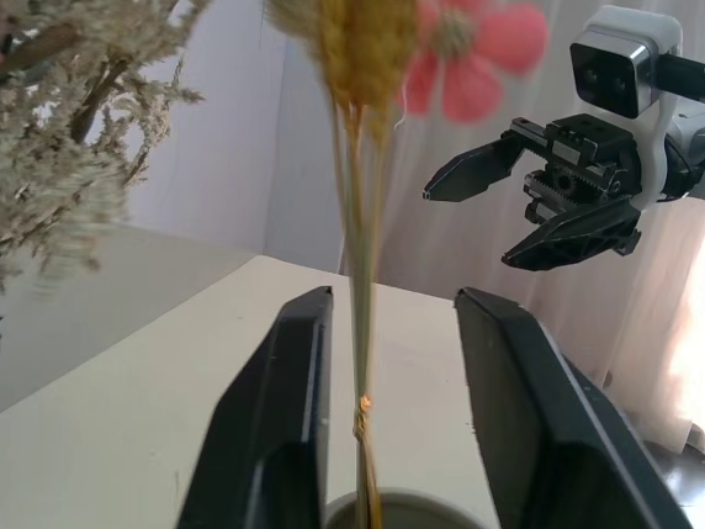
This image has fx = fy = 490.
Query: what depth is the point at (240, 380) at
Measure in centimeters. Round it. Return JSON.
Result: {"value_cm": 7}
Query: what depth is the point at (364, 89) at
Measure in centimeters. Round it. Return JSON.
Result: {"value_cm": 9}
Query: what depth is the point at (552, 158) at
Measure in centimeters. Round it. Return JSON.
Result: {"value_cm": 29}
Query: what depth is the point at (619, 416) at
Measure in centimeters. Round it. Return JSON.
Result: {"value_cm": 6}
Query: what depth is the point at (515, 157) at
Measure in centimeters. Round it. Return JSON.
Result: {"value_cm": 31}
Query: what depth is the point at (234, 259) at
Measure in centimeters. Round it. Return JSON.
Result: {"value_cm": 70}
